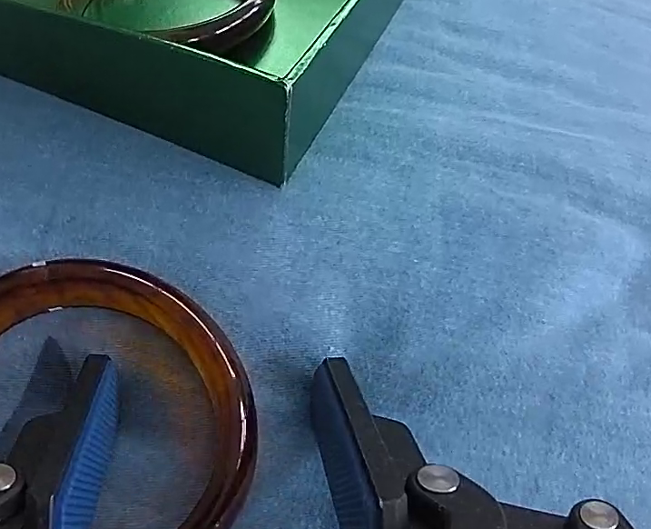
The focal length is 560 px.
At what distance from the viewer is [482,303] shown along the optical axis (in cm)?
13.4

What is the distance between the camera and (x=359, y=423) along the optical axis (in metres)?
0.09

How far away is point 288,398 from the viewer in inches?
4.58

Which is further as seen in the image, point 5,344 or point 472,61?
point 472,61

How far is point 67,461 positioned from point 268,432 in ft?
0.15

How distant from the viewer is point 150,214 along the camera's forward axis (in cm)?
13.5

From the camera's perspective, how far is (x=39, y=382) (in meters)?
0.11

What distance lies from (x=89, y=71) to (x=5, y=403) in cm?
9.1

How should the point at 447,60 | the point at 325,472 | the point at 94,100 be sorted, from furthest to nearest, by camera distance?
the point at 447,60 > the point at 94,100 > the point at 325,472

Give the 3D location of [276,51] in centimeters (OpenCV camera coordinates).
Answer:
(-1.4, -6.9, 17.3)

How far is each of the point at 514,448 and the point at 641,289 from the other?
6.3 centimetres

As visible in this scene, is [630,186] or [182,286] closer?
[182,286]

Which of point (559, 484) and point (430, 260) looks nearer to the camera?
point (559, 484)

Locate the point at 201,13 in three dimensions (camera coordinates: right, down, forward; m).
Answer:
(-0.041, -0.089, 0.180)

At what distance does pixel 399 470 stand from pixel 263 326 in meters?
0.05

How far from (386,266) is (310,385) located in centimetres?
3.5

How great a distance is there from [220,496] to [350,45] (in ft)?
0.39

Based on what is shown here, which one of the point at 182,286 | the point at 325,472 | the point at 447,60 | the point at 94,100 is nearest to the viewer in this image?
the point at 325,472

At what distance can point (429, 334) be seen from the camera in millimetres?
128

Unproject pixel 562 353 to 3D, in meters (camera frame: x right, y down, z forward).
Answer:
(0.059, 0.022, 0.129)

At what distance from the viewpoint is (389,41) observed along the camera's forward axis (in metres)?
0.18

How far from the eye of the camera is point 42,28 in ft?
0.43

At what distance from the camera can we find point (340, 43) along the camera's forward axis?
0.456 feet
